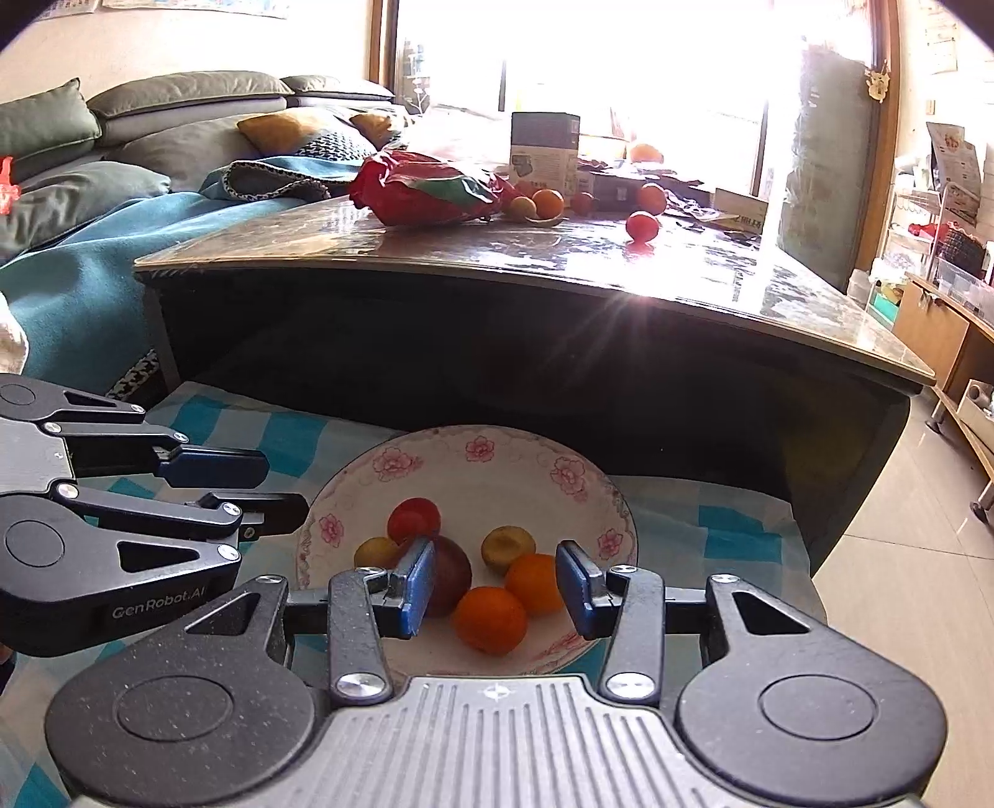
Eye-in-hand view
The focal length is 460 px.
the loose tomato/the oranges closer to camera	oranges
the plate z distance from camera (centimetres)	29.6
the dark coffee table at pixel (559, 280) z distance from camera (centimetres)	22.4
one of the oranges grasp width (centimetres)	3.2
